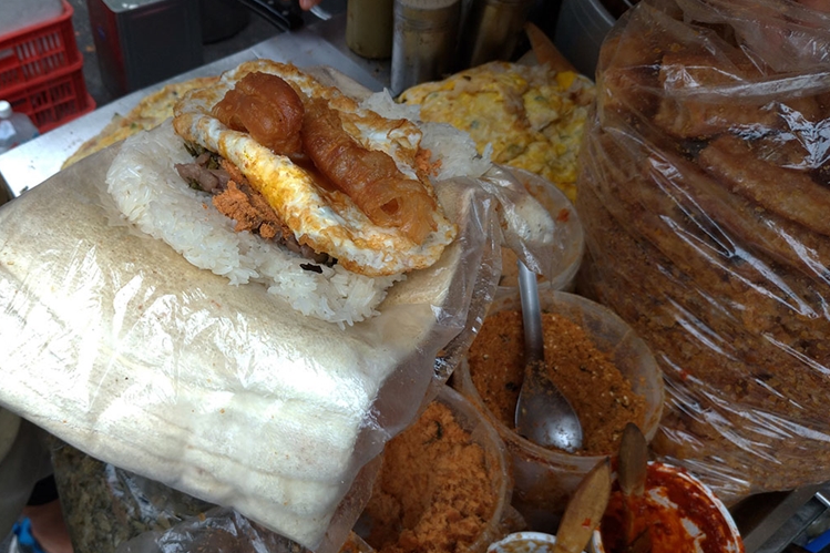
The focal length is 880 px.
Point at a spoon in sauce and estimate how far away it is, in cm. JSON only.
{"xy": [538, 383], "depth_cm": 52.3}
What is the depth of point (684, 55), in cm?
48.3
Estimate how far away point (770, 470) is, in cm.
53.5
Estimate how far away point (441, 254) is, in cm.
40.4
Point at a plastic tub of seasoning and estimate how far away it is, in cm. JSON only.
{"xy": [582, 378], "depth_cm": 53.9}
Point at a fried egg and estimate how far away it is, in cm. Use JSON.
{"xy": [305, 191], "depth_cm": 38.2}
